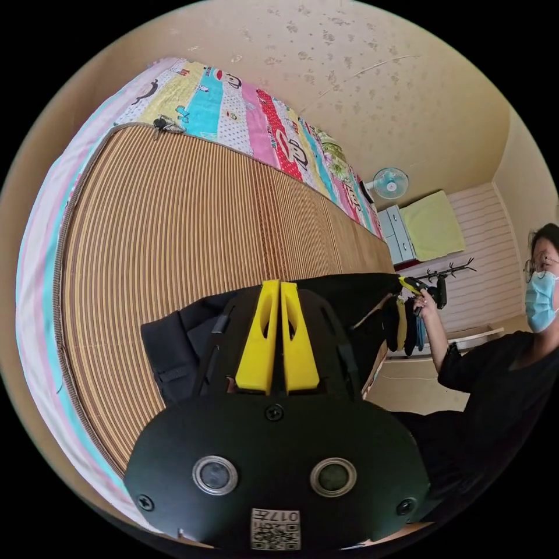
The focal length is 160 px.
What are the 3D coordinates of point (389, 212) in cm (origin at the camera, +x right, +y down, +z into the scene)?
(171.4, -116.2, 213.3)

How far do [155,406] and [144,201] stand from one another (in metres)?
0.306

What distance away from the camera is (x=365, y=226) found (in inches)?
42.02

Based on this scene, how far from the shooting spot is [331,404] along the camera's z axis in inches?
1.90

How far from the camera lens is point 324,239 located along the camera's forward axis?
1.785 ft

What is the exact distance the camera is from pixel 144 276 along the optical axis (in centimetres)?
18.0

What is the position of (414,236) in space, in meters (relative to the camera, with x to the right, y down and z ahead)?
(2.064, -0.769, 2.006)

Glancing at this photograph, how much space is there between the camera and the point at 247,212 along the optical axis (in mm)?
332

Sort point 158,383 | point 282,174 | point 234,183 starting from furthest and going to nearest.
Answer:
point 282,174 > point 234,183 > point 158,383

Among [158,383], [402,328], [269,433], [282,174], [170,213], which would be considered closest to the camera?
[269,433]

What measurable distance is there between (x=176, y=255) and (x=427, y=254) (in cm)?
293.0

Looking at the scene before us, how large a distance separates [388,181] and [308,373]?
6.026 ft

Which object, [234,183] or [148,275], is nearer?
[148,275]

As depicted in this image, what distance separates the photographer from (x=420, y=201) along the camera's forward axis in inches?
72.98

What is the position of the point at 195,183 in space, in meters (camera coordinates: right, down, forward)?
(-0.167, -0.198, 0.256)

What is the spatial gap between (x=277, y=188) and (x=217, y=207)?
8.63 inches

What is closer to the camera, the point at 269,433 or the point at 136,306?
the point at 269,433

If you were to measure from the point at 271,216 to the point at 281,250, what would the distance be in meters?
0.089

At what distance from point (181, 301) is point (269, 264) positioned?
0.638 feet

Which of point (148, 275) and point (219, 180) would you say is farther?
point (219, 180)

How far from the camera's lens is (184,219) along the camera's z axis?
0.770 ft

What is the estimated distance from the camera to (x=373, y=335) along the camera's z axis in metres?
0.699

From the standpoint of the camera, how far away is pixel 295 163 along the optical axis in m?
0.539
